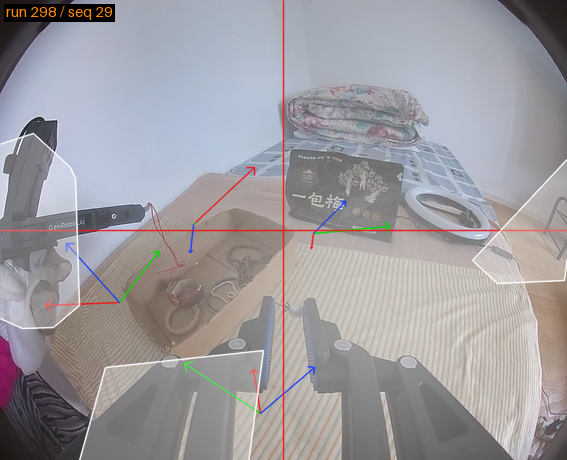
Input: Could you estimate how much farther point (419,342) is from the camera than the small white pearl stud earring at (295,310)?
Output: ~11.2 centimeters
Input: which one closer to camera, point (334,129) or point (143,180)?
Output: point (143,180)
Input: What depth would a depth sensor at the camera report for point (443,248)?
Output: ~36.2 centimeters
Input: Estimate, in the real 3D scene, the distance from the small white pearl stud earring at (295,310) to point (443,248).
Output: ~40.1 centimeters
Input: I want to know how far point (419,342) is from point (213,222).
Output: ~40.0 centimeters
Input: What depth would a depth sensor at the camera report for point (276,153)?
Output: ~94.2 centimeters
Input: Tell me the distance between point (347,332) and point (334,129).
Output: ~106.1 centimeters
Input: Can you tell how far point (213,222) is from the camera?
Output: ~40.1 centimeters
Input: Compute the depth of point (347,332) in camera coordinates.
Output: ~26.5 centimeters
